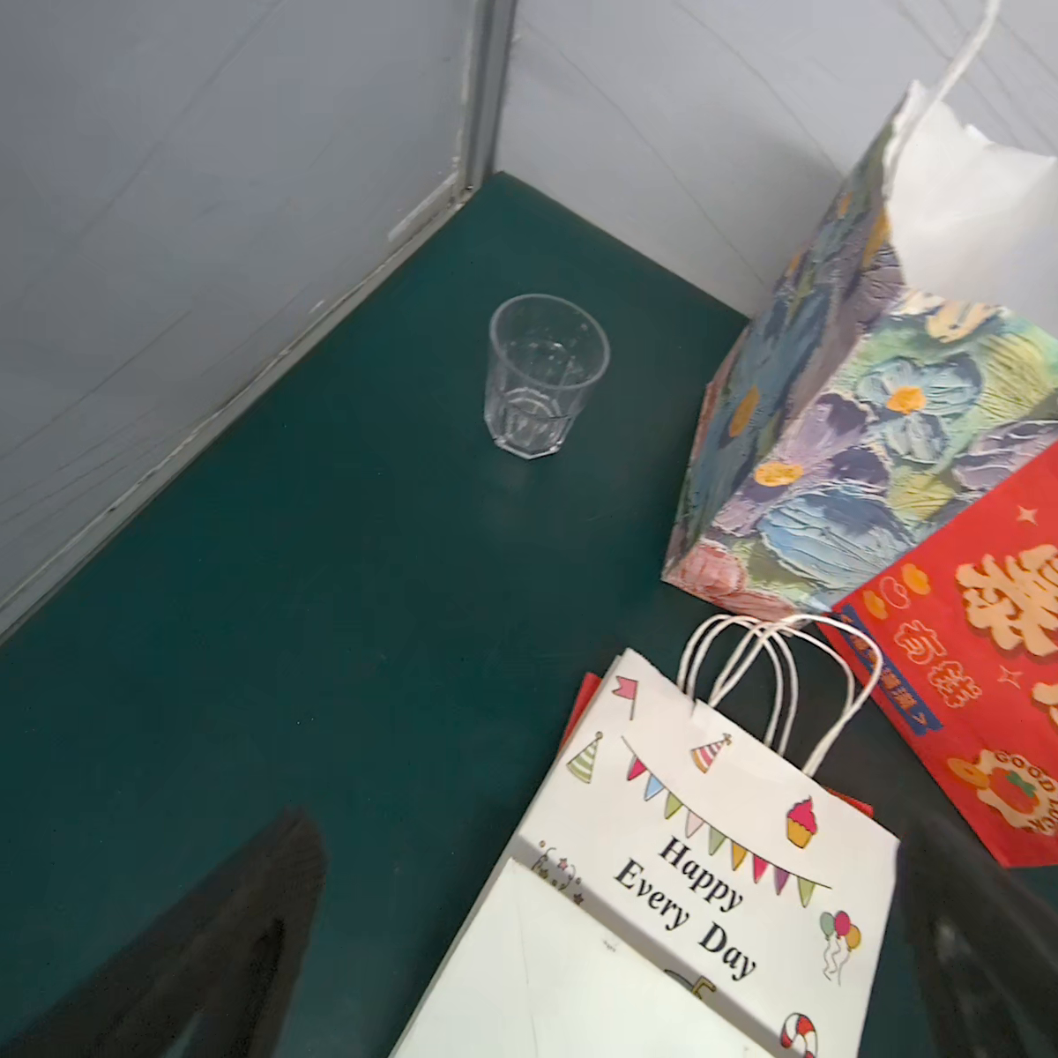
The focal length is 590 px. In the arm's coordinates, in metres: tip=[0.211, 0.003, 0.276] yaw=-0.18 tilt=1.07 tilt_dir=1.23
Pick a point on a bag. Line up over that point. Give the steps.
Bag: pixel (695, 843)
Spot straight below the gripper: (459, 900)
Offset right in the image: about 0.127 m
Offset up in the image: about 0.026 m
Image right, in the arm's axes = (cos(yaw), sin(yaw)) = (cos(-0.18), sin(-0.18)) = (0.984, -0.179)
Image up, in the arm's axes = (-sin(yaw), cos(yaw)) = (0.179, 0.984)
Move = offset right * image right + offset up * image up = 0.127 * (0.984, -0.179) + 0.026 * (0.179, 0.984) = (0.130, 0.003) m
Target = tip + move = (0.211, 0.003) + (0.130, 0.003) = (0.341, 0.006) m
Length of the move = sqrt(0.130^2 + 0.003^2) = 0.130 m
Lined up to begin with (within 0.02 m)? 0.130 >= 0.02, so no
